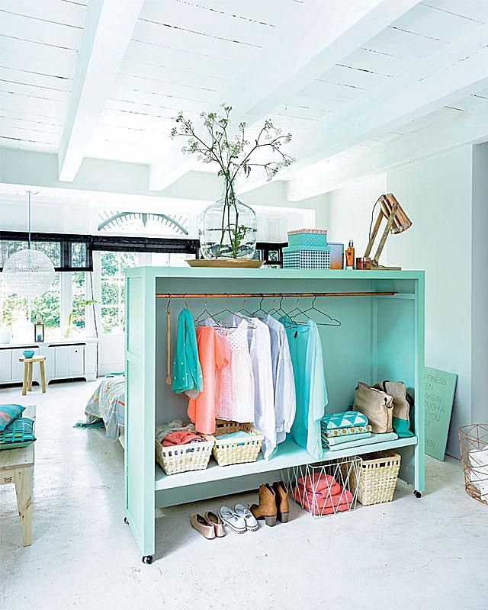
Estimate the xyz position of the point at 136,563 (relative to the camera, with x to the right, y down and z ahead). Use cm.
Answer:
(-53, 127, 248)

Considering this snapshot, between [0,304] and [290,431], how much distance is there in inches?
198

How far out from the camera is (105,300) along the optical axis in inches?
290

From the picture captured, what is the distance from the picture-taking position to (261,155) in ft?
15.4

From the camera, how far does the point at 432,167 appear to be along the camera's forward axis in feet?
13.9

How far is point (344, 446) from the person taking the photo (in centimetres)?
302

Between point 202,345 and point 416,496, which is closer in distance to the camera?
point 202,345

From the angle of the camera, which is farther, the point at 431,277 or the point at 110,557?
the point at 431,277

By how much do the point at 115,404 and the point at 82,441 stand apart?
526 mm

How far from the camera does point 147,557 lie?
2.48 meters

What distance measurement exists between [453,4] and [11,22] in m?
2.05

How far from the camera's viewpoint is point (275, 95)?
273cm

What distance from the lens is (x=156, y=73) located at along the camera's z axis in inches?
117

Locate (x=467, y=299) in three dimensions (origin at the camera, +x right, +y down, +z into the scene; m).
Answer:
(1.74, -0.04, 3.91)

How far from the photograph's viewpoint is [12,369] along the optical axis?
6.43m

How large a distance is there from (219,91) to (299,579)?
2.83 metres

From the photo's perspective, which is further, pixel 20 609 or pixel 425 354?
pixel 425 354

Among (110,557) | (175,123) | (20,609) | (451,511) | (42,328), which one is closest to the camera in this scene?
(20,609)

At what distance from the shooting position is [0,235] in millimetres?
6461

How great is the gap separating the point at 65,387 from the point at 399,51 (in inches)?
216

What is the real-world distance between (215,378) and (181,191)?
118 inches

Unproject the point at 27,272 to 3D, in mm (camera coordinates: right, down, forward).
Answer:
(-2629, -394, 6121)

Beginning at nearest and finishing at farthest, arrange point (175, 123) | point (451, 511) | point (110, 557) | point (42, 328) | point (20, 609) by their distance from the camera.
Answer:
point (20, 609) < point (110, 557) < point (451, 511) < point (175, 123) < point (42, 328)
